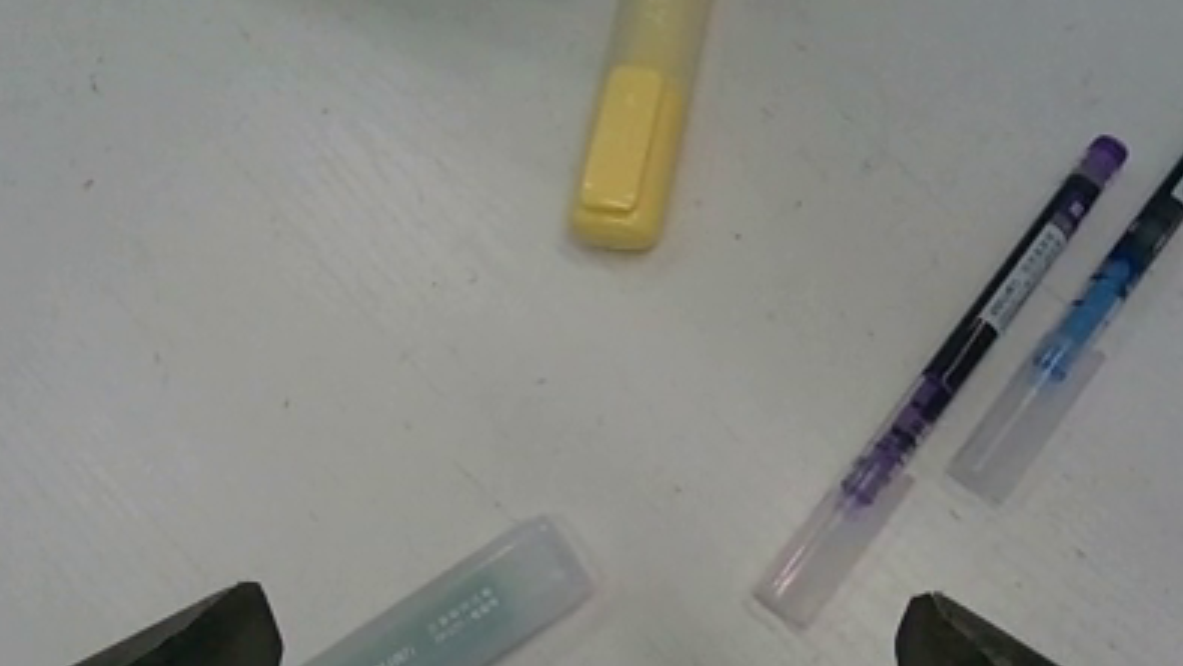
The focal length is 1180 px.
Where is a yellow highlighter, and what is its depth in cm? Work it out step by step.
Location: (650, 55)
Edges: (612, 42), (699, 64)
Apparent size = sqrt((699 - 612)^2 + (64 - 42)^2) = 90 px
Real size: about 2.4 cm
Distance = focal length * real size / apparent size = 1180 * 2.4 / 90 = 31.5 cm
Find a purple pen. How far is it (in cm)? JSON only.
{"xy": [953, 370], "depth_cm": 27.7}
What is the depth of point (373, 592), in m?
0.291
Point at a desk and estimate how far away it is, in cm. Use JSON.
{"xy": [124, 202], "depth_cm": 33.1}
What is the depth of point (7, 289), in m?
0.330
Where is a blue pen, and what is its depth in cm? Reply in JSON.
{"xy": [1145, 247], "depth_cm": 27.8}
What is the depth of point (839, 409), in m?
0.286
